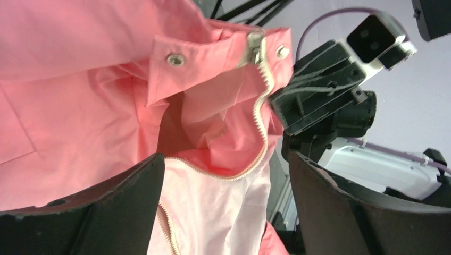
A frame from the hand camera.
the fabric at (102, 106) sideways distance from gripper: left 6 in
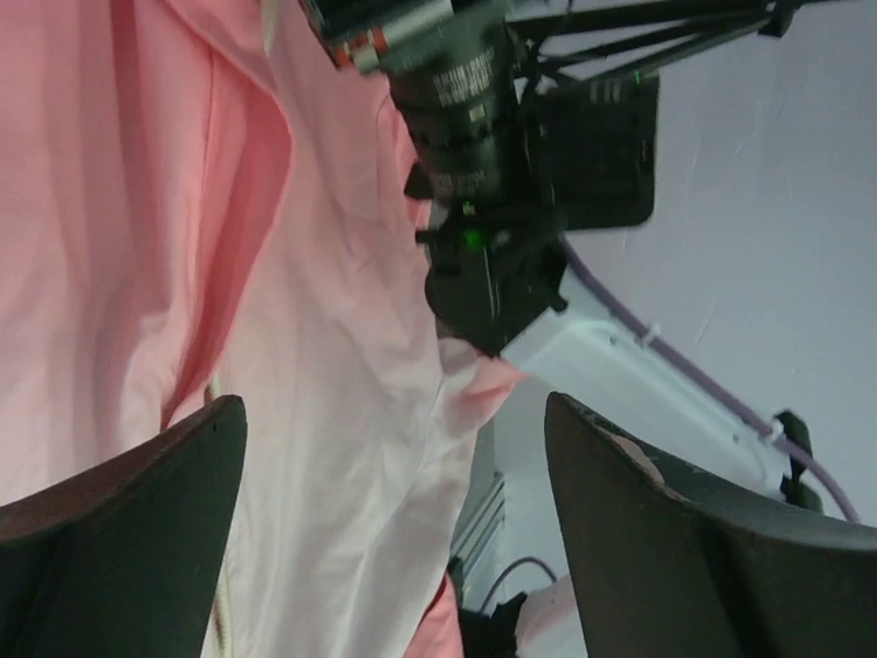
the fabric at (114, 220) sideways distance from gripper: left 4 in
